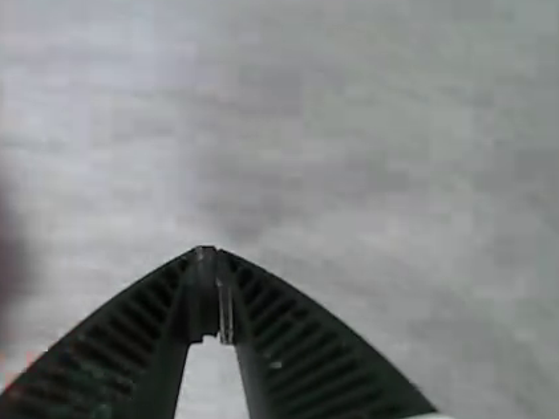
In this image, the depth of the surface at (88, 383) is roughly 3.6 inches.
Comparing how far the surface at (134, 417) and the surface at (157, 317) are from the camera, the farther is the surface at (157, 317).
The surface at (388, 387) and the surface at (88, 383) sit about 1.8 inches from each other.
Seen from the camera, the surface at (314, 338) lies at a depth of 4.0 inches.
In this image, the depth of the surface at (93, 236) is roughly 5.9 inches.
The surface at (93, 236) lies at a distance from the surface at (159, 387) of about 2.5 inches.
